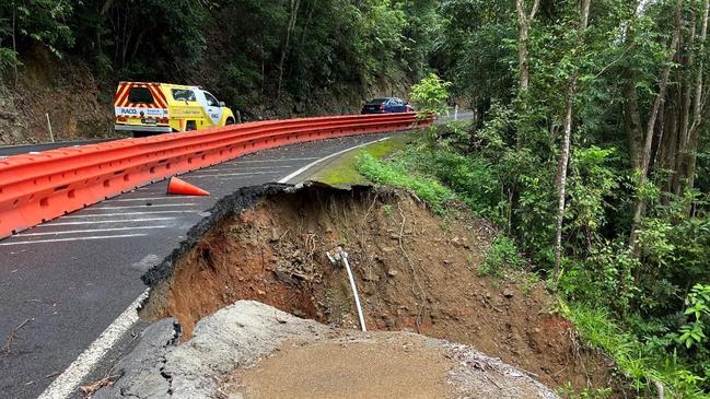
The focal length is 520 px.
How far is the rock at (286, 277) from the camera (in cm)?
806.2
